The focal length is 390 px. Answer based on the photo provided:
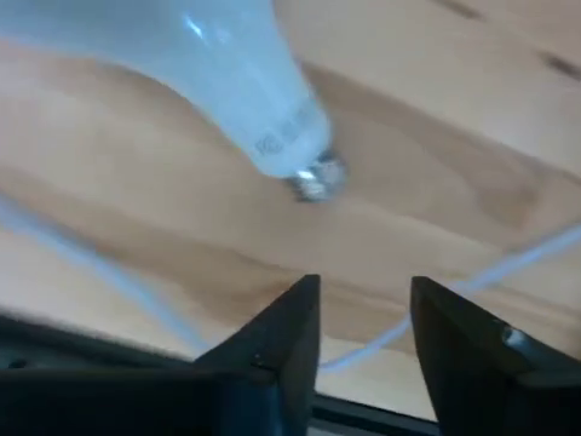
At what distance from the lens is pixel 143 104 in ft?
0.512

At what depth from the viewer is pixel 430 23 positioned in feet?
0.485

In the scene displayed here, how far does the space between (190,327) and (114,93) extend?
0.101m

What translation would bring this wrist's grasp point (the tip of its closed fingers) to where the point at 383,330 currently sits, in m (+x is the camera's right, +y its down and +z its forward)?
(0.022, 0.034, 0.074)

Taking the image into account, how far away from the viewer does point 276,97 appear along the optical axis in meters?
0.139

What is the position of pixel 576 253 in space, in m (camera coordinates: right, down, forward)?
(0.136, 0.017, 0.172)

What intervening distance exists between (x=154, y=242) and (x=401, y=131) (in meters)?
0.113

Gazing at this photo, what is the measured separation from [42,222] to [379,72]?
0.484ft

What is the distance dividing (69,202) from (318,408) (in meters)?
0.144

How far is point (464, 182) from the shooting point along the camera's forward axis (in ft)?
0.538

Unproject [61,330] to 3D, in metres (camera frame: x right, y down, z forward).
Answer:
(-0.098, 0.048, 0.178)

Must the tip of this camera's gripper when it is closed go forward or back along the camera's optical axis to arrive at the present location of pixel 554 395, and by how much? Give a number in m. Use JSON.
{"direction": "back", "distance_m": 0.062}

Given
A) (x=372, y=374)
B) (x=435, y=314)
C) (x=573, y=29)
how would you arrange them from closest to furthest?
(x=435, y=314), (x=573, y=29), (x=372, y=374)

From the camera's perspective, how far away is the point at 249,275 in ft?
0.571

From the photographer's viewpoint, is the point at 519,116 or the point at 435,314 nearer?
the point at 435,314

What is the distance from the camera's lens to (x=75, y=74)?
15.3 centimetres

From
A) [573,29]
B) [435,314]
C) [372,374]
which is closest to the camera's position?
[435,314]

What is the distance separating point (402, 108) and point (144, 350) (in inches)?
6.06

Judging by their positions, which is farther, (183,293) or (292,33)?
(183,293)

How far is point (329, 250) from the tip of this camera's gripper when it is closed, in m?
0.064

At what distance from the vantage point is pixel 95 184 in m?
0.164

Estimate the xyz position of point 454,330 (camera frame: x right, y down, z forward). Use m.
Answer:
(0.032, 0.022, 0.073)

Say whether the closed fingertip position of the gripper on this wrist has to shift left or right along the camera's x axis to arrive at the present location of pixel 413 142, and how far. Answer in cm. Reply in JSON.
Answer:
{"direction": "right", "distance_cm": 3.0}

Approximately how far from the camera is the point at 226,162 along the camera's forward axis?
0.531 ft

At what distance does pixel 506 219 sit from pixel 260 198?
0.110m

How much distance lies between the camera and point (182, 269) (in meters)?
0.173

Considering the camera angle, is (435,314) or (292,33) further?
(292,33)
